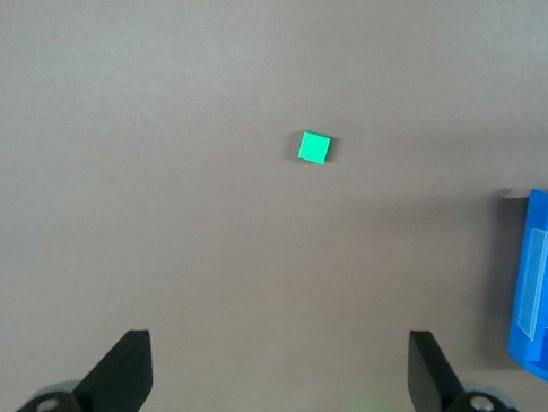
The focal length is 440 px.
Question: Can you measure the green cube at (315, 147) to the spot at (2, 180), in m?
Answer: around 0.459 m

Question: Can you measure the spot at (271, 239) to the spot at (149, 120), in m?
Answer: around 0.237 m

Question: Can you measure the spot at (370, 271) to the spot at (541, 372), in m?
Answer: around 0.256 m

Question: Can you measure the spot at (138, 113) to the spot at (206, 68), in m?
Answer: around 0.114 m

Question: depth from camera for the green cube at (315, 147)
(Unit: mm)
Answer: around 569 mm

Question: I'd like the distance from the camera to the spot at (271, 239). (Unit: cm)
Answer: around 63.5 cm

